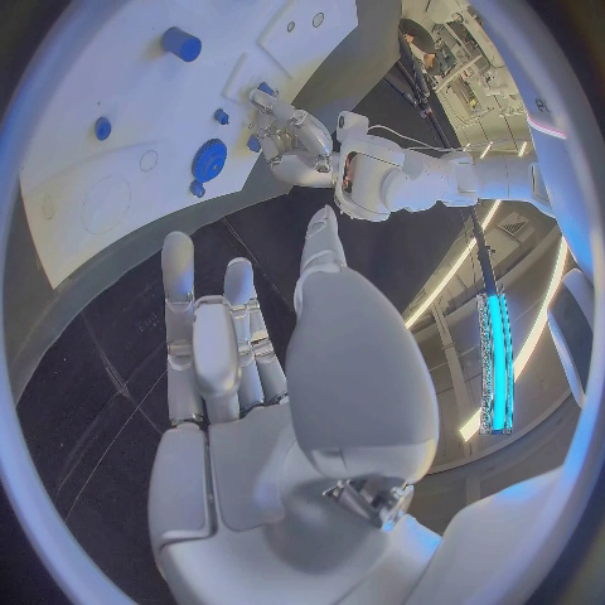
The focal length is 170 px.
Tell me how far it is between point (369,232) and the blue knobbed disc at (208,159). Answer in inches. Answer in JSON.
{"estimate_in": 41.7}

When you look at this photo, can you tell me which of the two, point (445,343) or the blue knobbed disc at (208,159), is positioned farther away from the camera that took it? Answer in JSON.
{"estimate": "point (445,343)"}

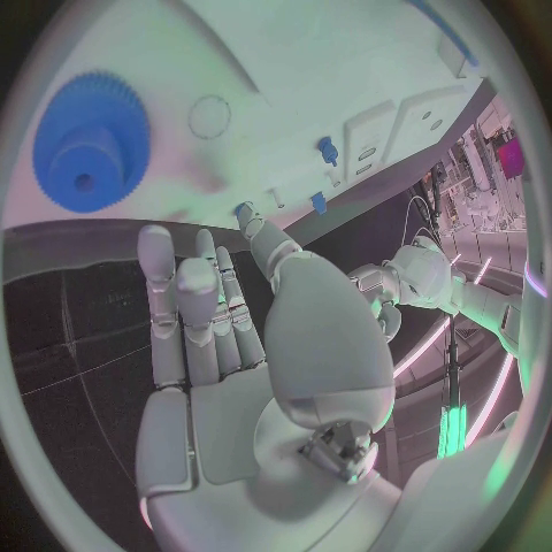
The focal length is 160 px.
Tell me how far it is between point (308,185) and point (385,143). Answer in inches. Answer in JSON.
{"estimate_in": 4.4}

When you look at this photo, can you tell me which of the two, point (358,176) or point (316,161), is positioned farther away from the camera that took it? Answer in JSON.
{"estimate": "point (358,176)"}

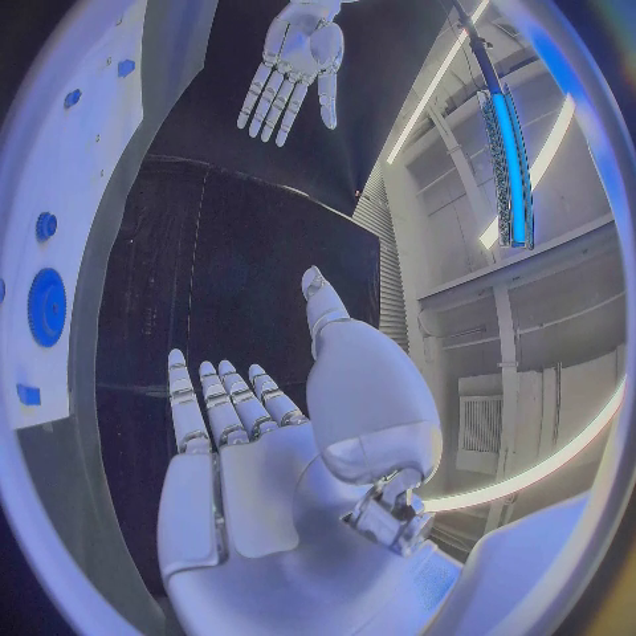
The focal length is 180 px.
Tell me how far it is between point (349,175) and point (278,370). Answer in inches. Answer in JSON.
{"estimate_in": 38.8}

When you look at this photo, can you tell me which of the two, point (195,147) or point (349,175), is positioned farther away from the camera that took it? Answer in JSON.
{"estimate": "point (349,175)"}

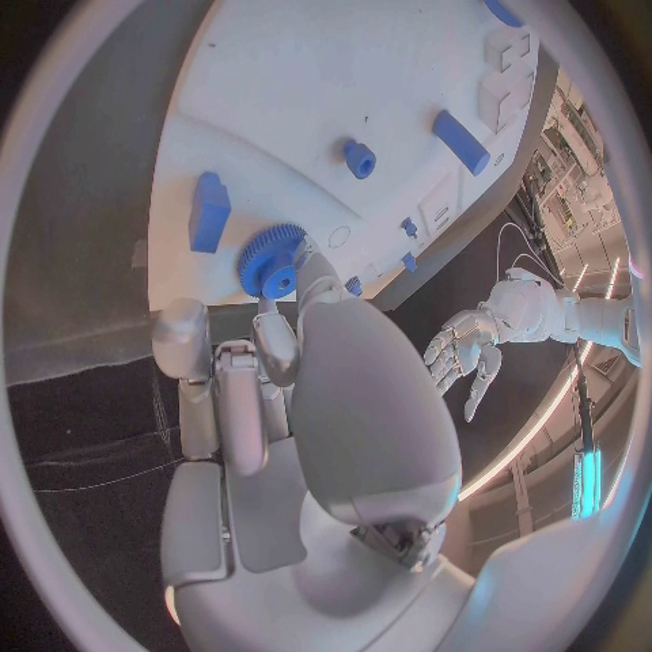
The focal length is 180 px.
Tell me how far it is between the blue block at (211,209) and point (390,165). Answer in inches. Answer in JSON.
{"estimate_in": 4.4}

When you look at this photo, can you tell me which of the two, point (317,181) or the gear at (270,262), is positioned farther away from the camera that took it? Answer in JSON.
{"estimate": "gear at (270,262)"}

